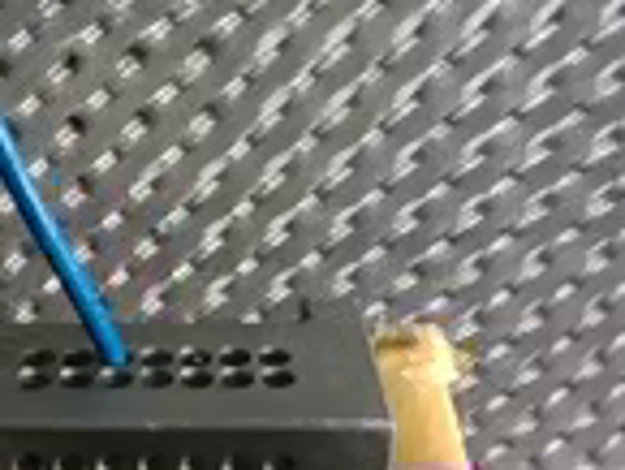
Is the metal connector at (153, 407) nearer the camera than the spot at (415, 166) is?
Yep
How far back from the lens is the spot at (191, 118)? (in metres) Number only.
0.376
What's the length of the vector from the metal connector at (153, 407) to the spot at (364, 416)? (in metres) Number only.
0.018
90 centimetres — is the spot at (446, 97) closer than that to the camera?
Yep
